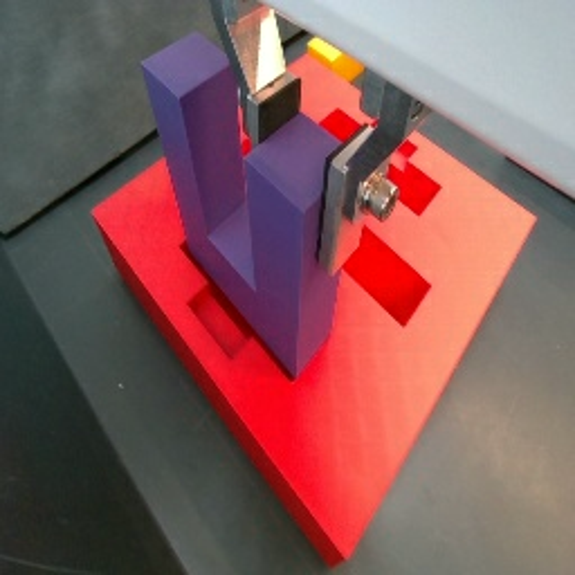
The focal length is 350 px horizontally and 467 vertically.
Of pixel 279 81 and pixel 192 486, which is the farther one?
pixel 192 486

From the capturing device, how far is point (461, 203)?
0.261 meters

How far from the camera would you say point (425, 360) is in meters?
0.204

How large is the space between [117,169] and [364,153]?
30.4 cm

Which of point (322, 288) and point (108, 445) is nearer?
point (322, 288)

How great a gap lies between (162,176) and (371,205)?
0.194 metres

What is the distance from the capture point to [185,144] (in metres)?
0.170

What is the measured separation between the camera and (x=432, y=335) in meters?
0.212

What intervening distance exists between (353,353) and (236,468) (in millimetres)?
94

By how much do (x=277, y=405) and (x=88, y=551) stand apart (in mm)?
99

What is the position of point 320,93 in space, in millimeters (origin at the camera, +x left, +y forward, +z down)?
(-36, 317, -133)

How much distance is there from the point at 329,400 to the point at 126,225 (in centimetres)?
16.2

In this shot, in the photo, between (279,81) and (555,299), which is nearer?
(279,81)

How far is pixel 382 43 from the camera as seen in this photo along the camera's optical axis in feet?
0.230

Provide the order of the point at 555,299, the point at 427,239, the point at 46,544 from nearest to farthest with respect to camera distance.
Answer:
the point at 46,544 < the point at 427,239 < the point at 555,299

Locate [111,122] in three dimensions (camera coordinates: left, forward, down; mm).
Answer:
(165, 341, -123)

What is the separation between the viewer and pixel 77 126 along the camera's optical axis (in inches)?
12.78

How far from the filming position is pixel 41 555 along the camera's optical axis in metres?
0.131

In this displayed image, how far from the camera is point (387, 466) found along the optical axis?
178 millimetres

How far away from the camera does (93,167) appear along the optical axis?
0.335 metres

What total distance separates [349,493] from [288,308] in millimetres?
75

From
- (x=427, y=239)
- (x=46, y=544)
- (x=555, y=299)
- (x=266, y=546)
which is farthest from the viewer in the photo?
(x=555, y=299)

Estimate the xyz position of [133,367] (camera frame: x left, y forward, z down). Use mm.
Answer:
(107, 255, 42)
